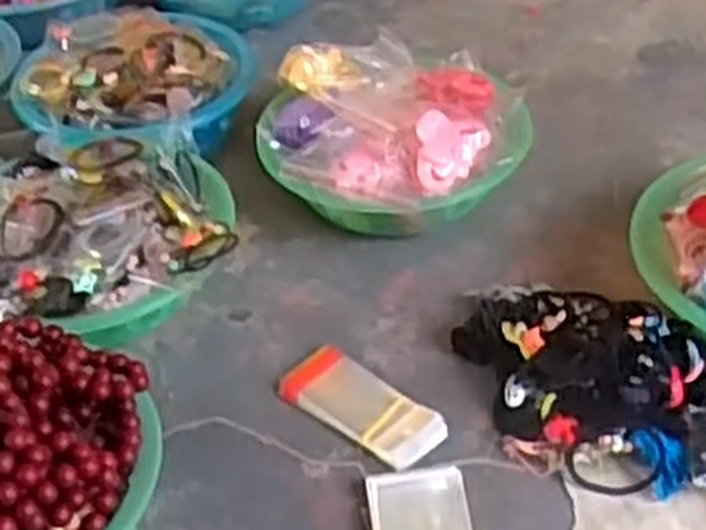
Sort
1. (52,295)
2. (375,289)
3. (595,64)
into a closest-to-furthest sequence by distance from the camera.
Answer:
(52,295), (375,289), (595,64)

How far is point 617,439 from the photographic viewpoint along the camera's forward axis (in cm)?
75.8

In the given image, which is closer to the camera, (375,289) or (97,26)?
(375,289)

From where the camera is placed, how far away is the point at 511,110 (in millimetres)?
990

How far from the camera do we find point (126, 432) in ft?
2.402

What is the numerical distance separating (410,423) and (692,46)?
62.5 cm

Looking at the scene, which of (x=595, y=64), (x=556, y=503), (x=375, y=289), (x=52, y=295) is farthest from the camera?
(x=595, y=64)

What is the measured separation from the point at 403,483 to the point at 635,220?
0.985 feet

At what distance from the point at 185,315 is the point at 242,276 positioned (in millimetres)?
65

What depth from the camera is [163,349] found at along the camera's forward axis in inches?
35.07

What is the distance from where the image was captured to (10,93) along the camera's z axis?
1051 millimetres

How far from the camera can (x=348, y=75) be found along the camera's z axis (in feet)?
3.330

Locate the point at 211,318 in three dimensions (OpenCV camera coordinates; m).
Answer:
(-0.116, 0.044, 0.910)

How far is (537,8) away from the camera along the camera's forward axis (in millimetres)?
1299

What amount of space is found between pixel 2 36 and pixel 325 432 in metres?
0.603

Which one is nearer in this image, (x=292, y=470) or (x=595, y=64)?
(x=292, y=470)

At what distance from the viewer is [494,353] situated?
84.1cm

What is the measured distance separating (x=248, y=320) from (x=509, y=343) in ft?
0.721

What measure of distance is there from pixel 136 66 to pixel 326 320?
0.321 metres

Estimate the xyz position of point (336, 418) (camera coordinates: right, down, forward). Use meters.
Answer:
(-0.012, 0.113, 0.814)

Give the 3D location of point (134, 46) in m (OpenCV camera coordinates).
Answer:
(-0.209, -0.210, 1.072)

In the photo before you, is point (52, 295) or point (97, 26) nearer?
point (52, 295)

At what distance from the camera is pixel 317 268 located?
37.72 inches
